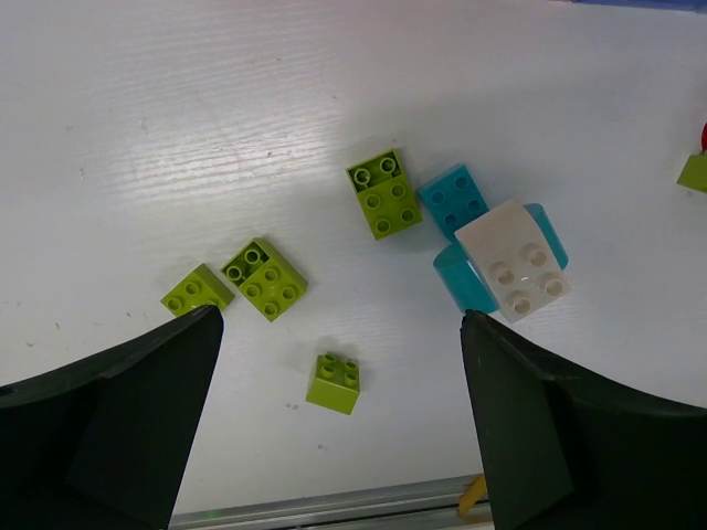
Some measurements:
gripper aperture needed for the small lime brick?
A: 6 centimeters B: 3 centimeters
B
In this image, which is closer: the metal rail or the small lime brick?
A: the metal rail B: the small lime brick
B
